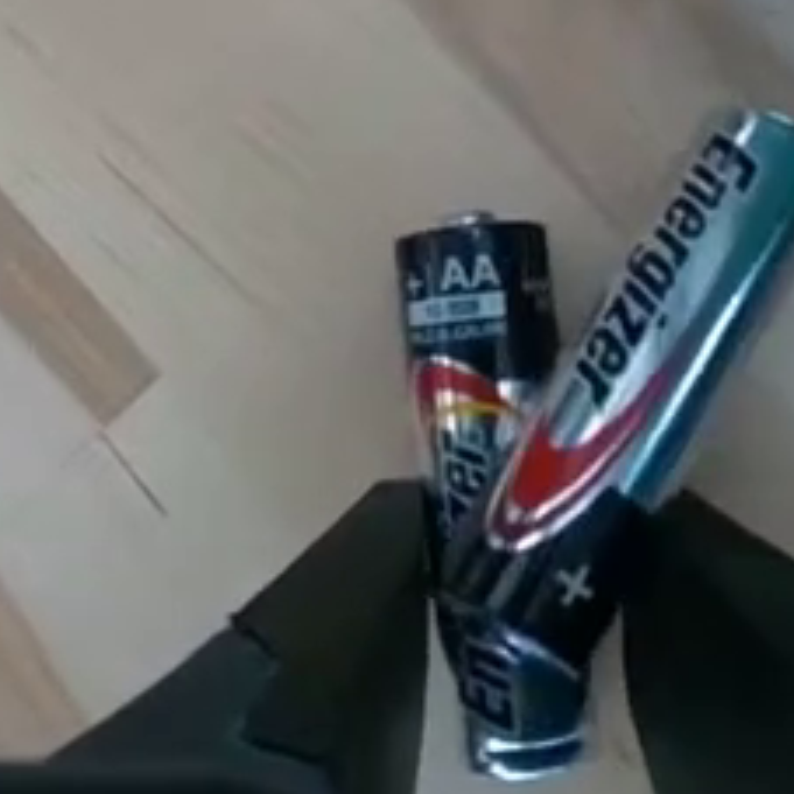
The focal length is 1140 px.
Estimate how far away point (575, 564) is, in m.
0.091
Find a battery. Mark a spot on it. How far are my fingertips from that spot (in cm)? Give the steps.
Where the fingertips would meet: pixel (514, 535), depth ≈ 10.9 cm
Battery: pixel (540, 564), depth ≈ 9.1 cm
Ahead = object depth - fingertip depth = 9.1 - 10.9 = -1.8 cm
Right of the fingertips ≈ 0.0 cm
Down from the fingertips ≈ -0.1 cm
Distance = √(ahead² + right² + down²) = √((-1.8)² + 0.0² + (-0.1)²) = 1.8 cm
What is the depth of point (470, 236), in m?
0.094
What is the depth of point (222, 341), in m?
0.111
